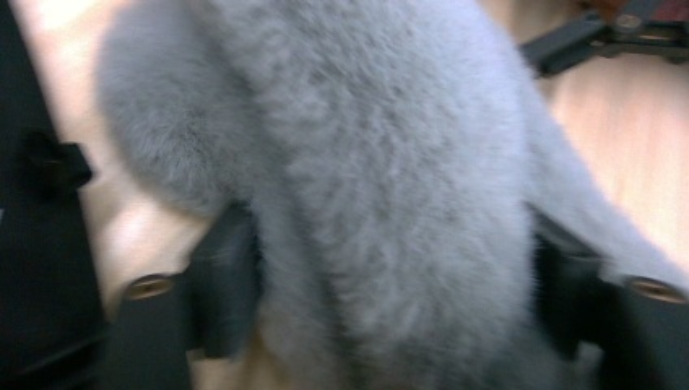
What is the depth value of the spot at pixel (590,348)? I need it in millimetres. ~72 millimetres
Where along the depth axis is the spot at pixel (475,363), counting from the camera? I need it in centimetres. ~7.4 centimetres
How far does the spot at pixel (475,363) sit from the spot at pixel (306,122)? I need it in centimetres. ~6.3 centimetres
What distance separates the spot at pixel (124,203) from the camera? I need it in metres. ~0.100 metres
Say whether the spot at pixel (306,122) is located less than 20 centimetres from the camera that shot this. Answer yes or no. yes
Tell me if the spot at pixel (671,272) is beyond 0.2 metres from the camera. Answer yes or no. no
